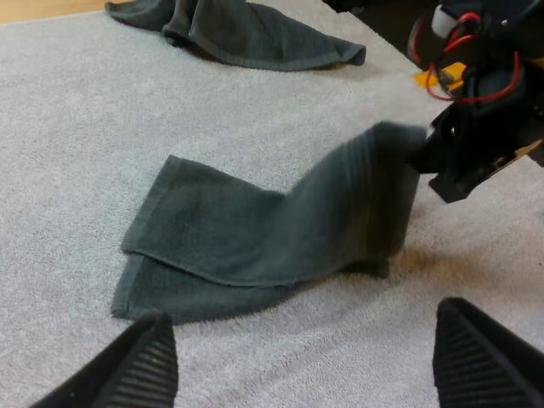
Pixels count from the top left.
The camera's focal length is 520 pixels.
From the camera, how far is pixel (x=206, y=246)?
46.1 cm
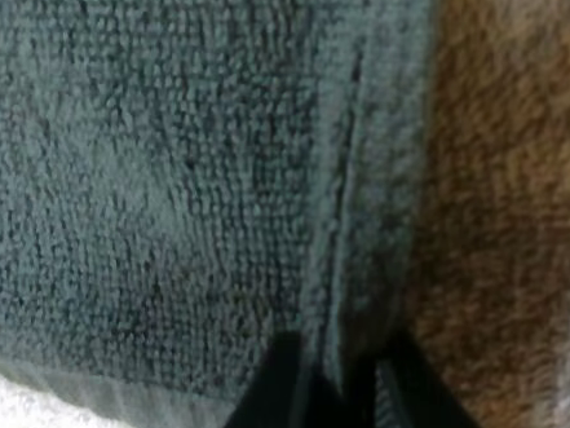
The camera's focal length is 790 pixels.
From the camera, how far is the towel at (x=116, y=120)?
12.8 cm
